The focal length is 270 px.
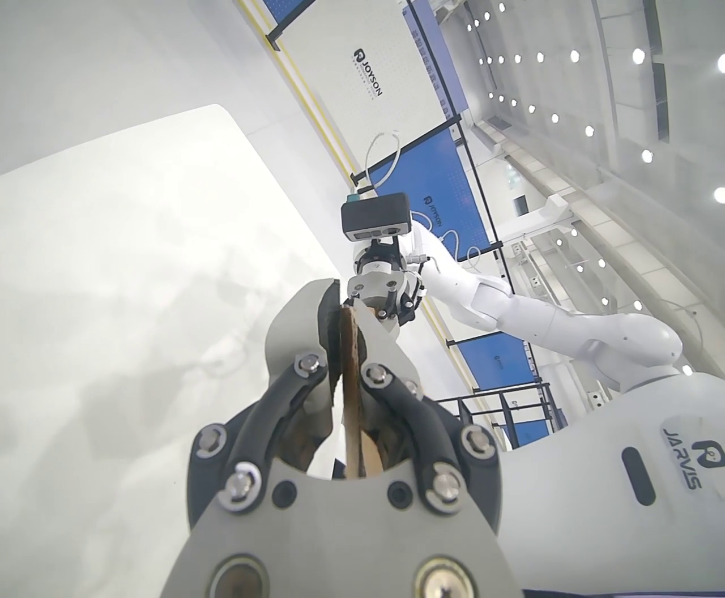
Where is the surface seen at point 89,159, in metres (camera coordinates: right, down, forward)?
(-0.297, -0.167, 0.291)

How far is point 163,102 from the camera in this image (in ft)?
3.86

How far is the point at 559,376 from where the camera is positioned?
15.188 ft

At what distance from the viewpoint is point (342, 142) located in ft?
9.27

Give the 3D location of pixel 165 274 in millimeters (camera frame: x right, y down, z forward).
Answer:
(-230, -37, 338)

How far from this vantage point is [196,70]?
1416 mm

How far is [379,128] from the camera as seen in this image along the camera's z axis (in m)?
2.65

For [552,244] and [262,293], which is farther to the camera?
[552,244]

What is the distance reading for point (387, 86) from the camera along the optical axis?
2.40m

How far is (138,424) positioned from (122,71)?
1.53 m

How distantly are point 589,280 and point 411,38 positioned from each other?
5162 millimetres

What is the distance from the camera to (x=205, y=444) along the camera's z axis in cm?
7.0

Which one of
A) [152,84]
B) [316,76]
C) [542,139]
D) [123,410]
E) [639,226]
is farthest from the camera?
[542,139]

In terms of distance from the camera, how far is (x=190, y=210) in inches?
15.61

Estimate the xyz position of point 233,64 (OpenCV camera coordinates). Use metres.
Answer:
(-0.766, -1.618, 1.736)

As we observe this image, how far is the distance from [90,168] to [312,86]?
2.98 meters

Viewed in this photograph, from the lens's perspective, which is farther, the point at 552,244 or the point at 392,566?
the point at 552,244

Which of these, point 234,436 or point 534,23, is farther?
point 534,23

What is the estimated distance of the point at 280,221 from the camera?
1.931 ft

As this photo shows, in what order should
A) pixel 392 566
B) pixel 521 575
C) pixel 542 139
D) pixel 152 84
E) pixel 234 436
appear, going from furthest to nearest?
pixel 542 139, pixel 152 84, pixel 521 575, pixel 234 436, pixel 392 566

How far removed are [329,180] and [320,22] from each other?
1327mm

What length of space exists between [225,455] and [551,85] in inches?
269.45

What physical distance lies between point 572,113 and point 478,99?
2.03 meters
